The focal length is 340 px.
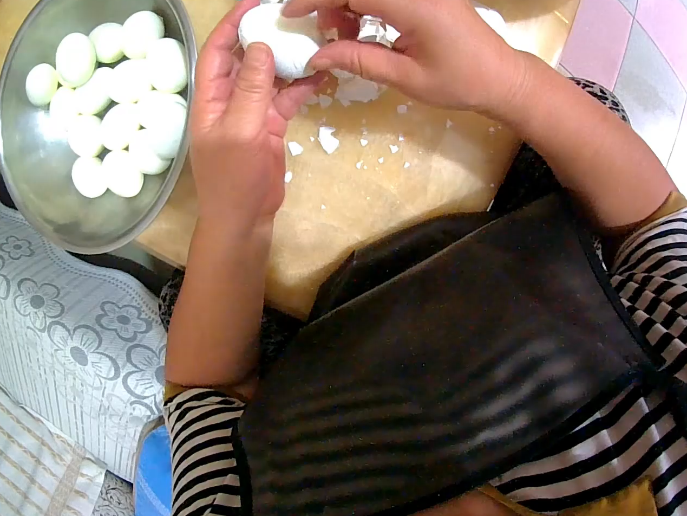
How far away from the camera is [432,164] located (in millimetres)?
307

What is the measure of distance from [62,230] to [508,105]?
1.241ft

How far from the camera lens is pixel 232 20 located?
6.26 inches

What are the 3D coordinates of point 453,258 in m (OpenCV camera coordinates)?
(0.080, 0.001, 0.234)

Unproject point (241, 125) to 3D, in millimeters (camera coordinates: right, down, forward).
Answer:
(-57, -74, 171)

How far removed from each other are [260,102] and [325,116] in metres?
0.127

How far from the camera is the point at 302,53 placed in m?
0.168

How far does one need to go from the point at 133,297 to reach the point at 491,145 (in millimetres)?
724

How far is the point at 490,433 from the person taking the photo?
0.521 ft

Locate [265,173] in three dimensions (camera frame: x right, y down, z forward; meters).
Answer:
(-0.049, -0.053, 0.202)

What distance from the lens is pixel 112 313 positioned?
568 millimetres

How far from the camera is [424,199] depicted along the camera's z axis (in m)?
0.321

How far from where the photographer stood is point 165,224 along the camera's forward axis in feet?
1.085

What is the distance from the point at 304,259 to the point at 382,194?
10.3 centimetres

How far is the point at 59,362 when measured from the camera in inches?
18.97

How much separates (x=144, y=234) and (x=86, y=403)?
0.540 metres

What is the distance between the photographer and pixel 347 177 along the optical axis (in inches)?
12.26

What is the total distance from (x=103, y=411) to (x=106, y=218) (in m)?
0.532
